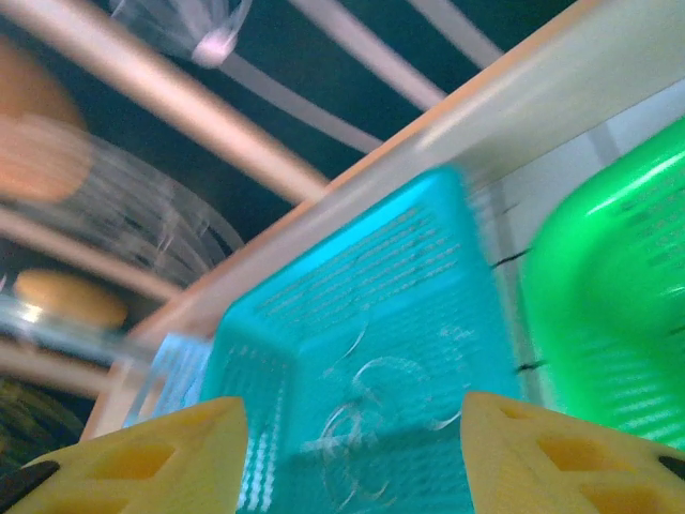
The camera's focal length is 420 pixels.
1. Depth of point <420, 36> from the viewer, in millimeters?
That's 321 mm.
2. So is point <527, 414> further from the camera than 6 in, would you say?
No.
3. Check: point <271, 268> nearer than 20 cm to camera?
No.
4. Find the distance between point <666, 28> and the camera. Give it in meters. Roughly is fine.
0.30 m from the camera.
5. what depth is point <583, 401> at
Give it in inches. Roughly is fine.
7 in or so.
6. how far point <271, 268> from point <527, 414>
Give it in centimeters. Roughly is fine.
About 53 cm.
